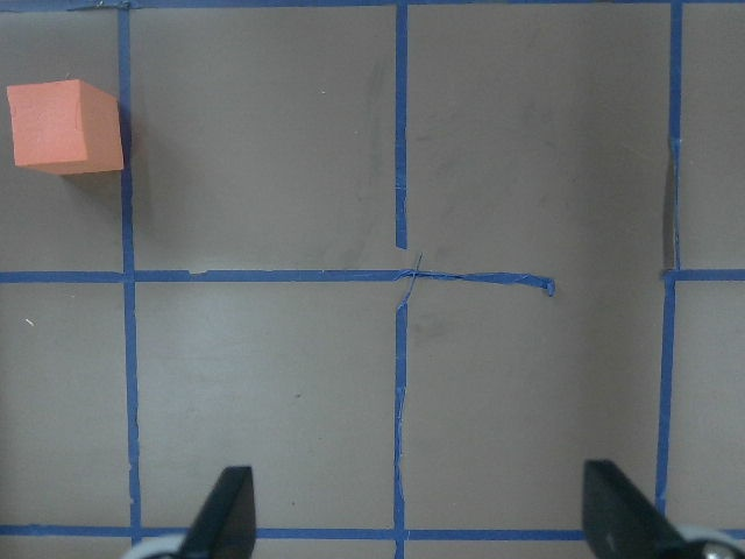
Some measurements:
Input: Report fingertip-to-blue tape lines range. Use centimeters. Just the number.
Output: 36.2
Input: The gripper tips — how far from the small orange matte foam cube in centimeters? Just the number.
Output: 40.3
